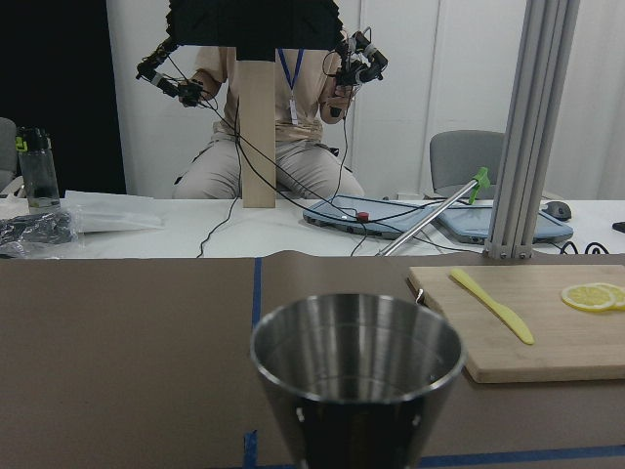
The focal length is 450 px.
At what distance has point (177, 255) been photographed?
965 millimetres

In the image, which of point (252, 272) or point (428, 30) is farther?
point (428, 30)

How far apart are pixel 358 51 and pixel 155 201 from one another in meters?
0.713

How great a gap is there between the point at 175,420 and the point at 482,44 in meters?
2.688

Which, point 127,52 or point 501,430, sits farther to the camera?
point 127,52

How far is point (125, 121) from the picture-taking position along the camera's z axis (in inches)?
94.32

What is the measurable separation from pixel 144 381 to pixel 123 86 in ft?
7.450

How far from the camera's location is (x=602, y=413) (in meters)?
0.398

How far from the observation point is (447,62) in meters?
2.527

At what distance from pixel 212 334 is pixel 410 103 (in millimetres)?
2354

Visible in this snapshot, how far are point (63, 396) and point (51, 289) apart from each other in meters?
0.228

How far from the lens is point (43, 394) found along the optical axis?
0.402 metres

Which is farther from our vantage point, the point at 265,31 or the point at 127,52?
the point at 127,52

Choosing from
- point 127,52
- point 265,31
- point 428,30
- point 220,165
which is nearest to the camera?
point 265,31

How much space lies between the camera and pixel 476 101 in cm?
263.1

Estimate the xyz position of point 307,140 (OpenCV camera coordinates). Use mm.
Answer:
(-22, -359, 1684)

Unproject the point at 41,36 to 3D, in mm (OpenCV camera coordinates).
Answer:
(-1268, -937, 2109)

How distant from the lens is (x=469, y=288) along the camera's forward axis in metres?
0.575

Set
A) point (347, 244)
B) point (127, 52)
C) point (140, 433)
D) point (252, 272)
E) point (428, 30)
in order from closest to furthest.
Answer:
point (140, 433) < point (252, 272) < point (347, 244) < point (127, 52) < point (428, 30)

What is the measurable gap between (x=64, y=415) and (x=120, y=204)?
810mm

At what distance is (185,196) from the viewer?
1.415 meters

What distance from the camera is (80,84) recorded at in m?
2.203

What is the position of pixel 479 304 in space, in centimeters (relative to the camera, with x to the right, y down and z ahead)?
(19.9, 8.0, 54.3)
